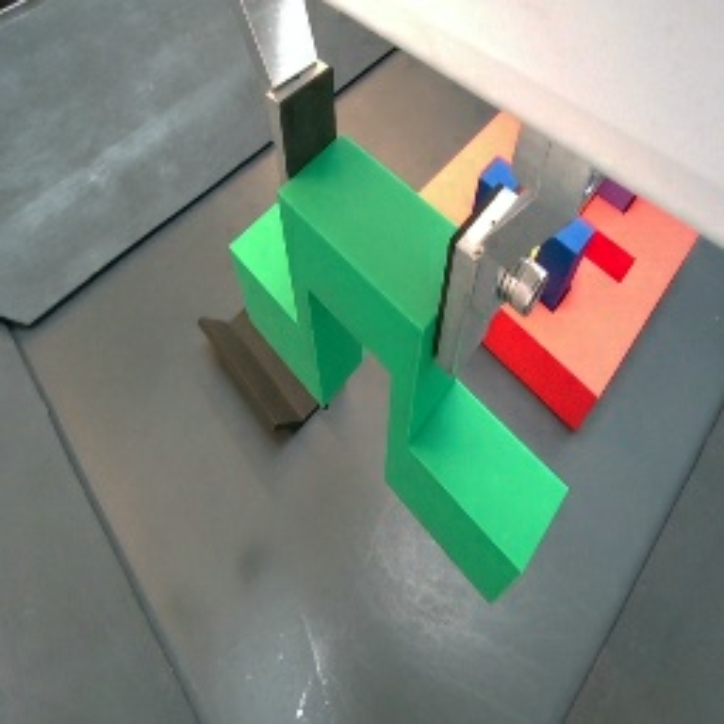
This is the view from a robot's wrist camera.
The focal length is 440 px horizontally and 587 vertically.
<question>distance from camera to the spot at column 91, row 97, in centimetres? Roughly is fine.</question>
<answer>Somewhere near 49cm.</answer>
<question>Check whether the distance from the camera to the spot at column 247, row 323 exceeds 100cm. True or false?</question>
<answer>false</answer>
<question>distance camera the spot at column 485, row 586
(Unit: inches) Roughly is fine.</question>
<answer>The depth is 7in.</answer>
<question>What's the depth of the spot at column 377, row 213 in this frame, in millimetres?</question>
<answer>The spot at column 377, row 213 sits about 140mm away.</answer>
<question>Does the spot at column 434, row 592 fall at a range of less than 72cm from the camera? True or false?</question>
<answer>true</answer>
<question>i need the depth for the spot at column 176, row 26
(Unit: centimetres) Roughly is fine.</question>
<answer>About 52cm from the camera.</answer>
